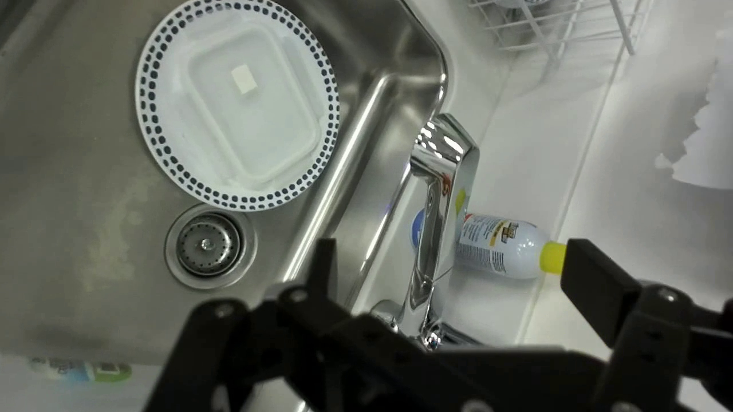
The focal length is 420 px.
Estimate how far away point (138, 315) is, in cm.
50.1
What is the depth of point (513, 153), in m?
0.596
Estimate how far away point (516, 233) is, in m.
0.461
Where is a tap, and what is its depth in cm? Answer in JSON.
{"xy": [444, 158], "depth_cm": 33.7}
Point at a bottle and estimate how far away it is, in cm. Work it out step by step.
Position in the image: (505, 248)
Edges: (505, 275), (517, 220)
Size in pixels = √((517 - 505)² + (275 - 220)²) = 56 px
True size ≈ 6.3 cm
Depth = focal length · true size / size in pixels = 420 · 6.3 / 56 = 47.2 cm
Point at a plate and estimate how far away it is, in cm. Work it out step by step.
Position in the image: (237, 89)
Edges: (136, 105), (339, 105)
Size in pixels = 339 - 136 = 203 px
True size ≈ 26.8 cm
Depth = focal length · true size / size in pixels = 420 · 26.8 / 203 = 55.4 cm
